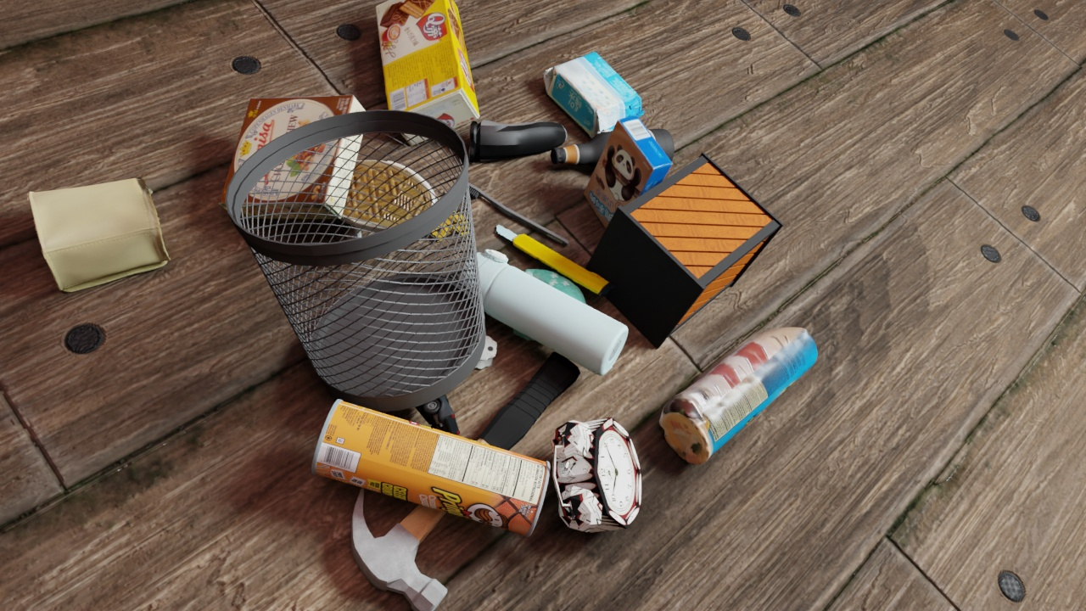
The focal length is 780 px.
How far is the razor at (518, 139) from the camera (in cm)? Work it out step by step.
Edges: (469, 139), (565, 139)
Physical size across the line of sight ≈ 13.5 cm
Apparent size = 565 − 469 = 96 px
Depth = focal length × physical size ÷ apparent size = 780 × 13.5 ÷ 96 = 109.7 cm
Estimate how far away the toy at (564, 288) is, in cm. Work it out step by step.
Edges: (514, 333), (580, 288)
Physical size across the line of sight ≈ 10.0 cm
Apparent size = √((580 − 514)² + (333 − 288)²) = 80 px
Depth = focal length × physical size ÷ apparent size = 780 × 10.0 ÷ 80 = 97.5 cm
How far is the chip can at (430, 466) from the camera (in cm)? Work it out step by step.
Edges: (319, 434), (543, 501)
Physical size across the line of sight ≈ 22.7 cm
Apparent size = √((543 − 319)² + (501 − 434)²) = 234 px
Depth = focal length × physical size ÷ apparent size = 780 × 22.7 ÷ 234 = 75.7 cm
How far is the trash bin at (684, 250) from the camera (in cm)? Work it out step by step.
Edges: (612, 304), (740, 187)
Physical size across the line of sight ≈ 22.2 cm
Apparent size = √((740 − 612)² + (304 − 187)²) = 173 px
Depth = focal length × physical size ÷ apparent size = 780 × 22.2 ÷ 173 = 100.1 cm
